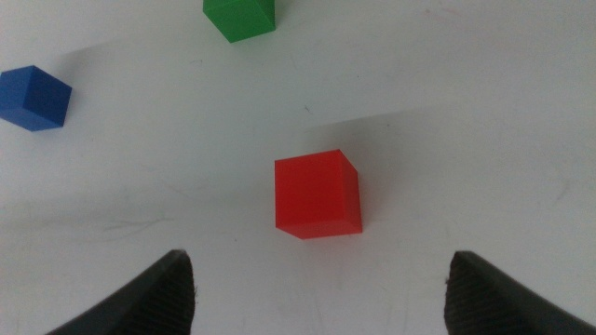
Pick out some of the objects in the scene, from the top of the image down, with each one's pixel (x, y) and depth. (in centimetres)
blue cube: [31, 99], 44.3 cm
red cube: [318, 194], 27.0 cm

